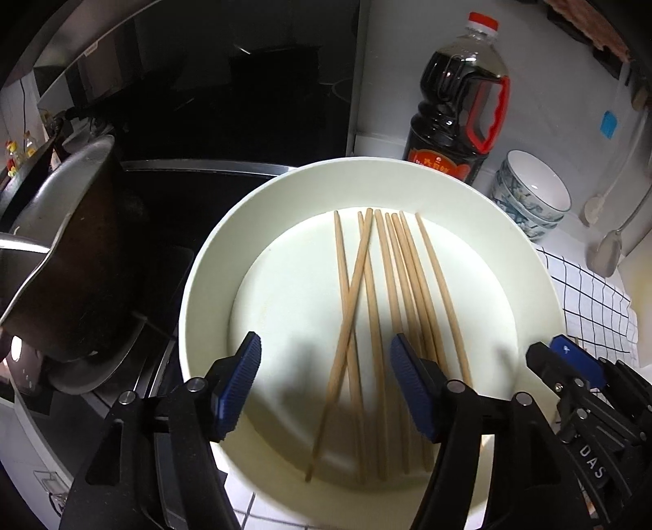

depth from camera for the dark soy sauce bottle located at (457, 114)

194 mm

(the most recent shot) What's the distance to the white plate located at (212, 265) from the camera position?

165 mm

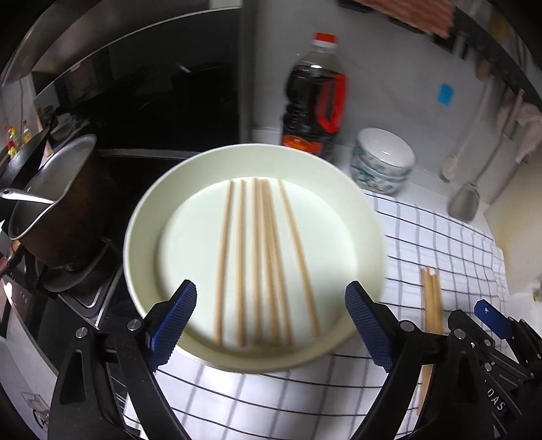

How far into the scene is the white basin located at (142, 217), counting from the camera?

219 mm

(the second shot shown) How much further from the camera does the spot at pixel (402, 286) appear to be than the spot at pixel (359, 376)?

75 mm

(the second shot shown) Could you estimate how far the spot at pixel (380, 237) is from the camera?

214 mm

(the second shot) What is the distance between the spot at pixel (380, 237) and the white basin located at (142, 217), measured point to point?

282 mm

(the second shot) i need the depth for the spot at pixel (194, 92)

295 mm

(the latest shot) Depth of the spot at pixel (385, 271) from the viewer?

184 mm

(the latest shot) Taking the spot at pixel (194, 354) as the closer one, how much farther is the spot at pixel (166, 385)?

24 mm

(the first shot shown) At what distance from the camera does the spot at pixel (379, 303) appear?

204 mm

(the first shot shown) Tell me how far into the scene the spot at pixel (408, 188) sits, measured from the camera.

238 mm

